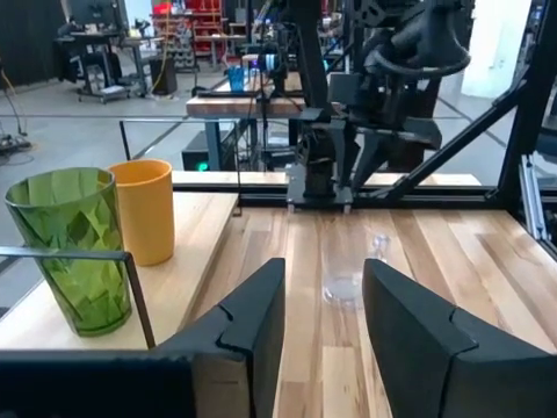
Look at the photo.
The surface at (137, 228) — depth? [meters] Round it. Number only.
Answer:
0.46
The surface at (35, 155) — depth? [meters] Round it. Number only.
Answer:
3.62
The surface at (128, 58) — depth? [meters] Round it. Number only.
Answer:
5.51
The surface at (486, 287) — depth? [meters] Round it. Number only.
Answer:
0.51
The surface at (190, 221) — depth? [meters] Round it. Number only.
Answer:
0.61
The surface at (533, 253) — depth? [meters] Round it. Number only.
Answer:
0.58
